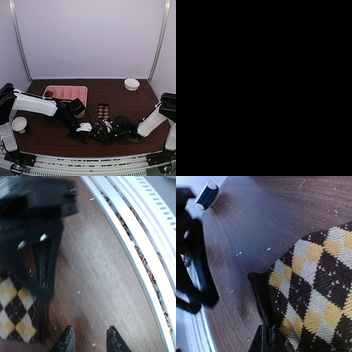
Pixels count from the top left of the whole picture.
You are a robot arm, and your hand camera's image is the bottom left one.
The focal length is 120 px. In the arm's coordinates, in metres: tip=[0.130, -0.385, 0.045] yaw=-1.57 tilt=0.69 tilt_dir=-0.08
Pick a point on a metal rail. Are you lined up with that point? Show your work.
Metal rail: at (159, 267)
Spot straight below the gripper: (88, 323)
Error right in the image ≈ 0.098 m
Error up in the image ≈ 0.067 m
Image right, in the arm's axes = (cos(yaw), sin(yaw)) = (cos(-1.57), sin(-1.57)) = (0.001, -1.000)
Image up, in the arm's axes = (-sin(yaw), cos(yaw)) = (1.000, 0.001)
Move = error right × image right + error up × image up = 0.098 × (0.001, -1.000) + 0.067 × (1.000, 0.001) = (0.067, -0.098) m
Target = tip + move = (0.130, -0.385) + (0.067, -0.098) = (0.197, -0.483) m
Length of the move = √(0.067² + (-0.098)²) = 0.119 m
Lined up (within 0.02 m)? 0.119 ≥ 0.02, so no
